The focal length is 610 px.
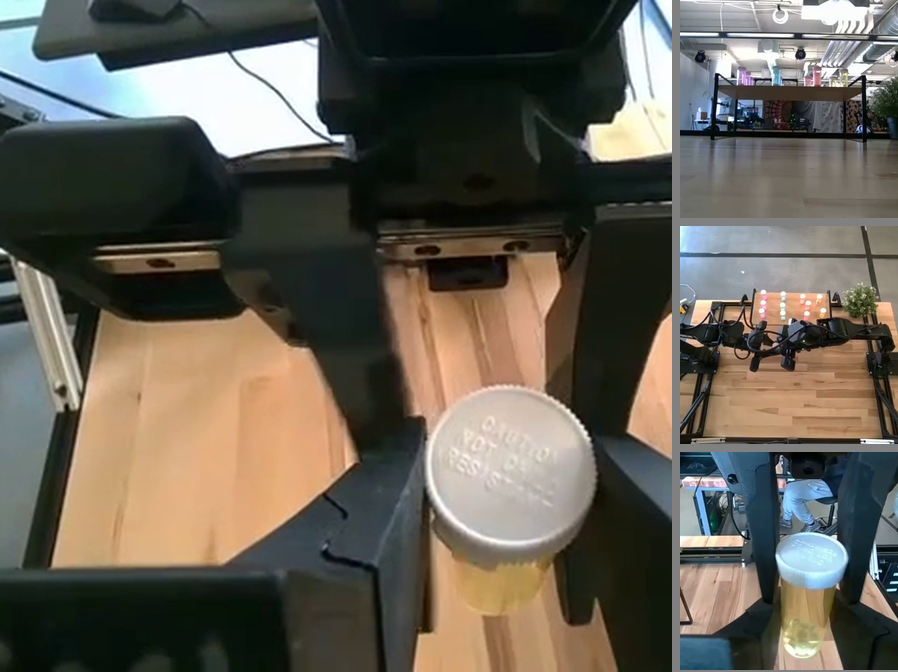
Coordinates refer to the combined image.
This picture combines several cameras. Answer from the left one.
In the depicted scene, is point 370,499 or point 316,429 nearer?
point 370,499

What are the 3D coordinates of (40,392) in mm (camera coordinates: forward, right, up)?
(1650, -717, -141)

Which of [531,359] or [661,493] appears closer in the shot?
[661,493]

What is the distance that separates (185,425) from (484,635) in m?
0.295

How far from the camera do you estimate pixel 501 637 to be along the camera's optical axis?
397mm

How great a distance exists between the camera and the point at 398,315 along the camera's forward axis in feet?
1.839

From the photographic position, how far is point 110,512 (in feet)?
1.680

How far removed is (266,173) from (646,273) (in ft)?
0.252

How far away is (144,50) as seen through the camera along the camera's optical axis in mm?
804

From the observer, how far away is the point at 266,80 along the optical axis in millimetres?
779

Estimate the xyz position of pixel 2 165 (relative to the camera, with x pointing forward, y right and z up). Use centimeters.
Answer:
(11.0, -5.4, 2.8)

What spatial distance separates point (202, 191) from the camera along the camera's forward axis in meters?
0.112

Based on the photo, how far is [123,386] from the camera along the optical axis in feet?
1.894

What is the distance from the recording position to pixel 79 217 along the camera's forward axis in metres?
0.108

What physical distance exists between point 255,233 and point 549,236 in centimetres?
5.9

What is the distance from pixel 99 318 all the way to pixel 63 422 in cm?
10.9

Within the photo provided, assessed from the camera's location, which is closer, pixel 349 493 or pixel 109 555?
pixel 349 493
